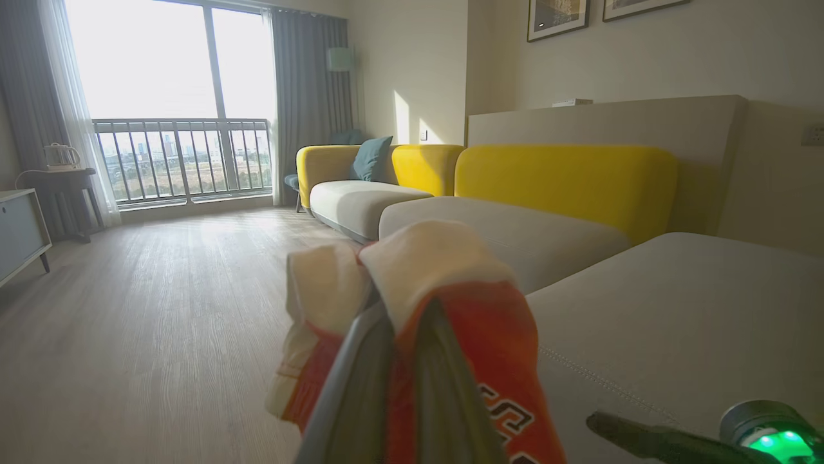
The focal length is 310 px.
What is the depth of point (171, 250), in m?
2.127
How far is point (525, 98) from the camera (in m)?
2.241
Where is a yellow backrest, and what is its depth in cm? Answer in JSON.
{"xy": [605, 184], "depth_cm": 130.9}
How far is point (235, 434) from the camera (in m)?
0.782
